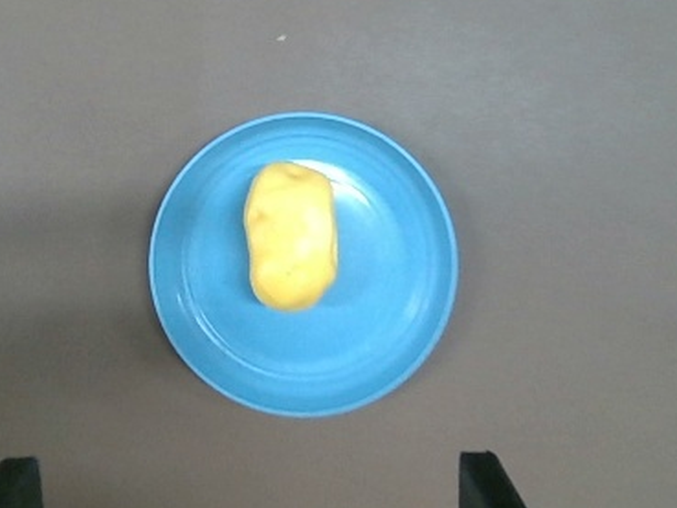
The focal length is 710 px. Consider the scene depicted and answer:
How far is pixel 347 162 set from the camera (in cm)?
45.2

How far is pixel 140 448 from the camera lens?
0.487 m

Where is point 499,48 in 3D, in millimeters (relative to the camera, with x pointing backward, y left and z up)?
(-456, -103, 133)

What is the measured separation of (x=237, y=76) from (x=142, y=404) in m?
0.230

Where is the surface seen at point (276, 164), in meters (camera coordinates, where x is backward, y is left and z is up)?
(-0.431, 0.039, 0.055)

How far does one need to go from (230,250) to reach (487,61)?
0.676 ft

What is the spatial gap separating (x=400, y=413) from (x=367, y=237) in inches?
4.86

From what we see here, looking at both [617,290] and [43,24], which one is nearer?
[43,24]

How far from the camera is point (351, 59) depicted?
17.86 inches

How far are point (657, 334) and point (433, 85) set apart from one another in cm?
22.3

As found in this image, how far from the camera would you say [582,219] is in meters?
0.474

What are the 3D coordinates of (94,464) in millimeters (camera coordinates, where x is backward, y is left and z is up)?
(-488, 169, -145)

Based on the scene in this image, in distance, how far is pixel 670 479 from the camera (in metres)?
0.502

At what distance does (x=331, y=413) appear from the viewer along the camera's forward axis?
0.467 m

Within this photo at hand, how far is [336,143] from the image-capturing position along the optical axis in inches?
17.66

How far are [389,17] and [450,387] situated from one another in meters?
0.248

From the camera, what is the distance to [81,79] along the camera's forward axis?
450mm

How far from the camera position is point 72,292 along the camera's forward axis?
18.51 inches

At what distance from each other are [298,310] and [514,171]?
168mm

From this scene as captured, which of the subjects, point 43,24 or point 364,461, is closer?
point 43,24
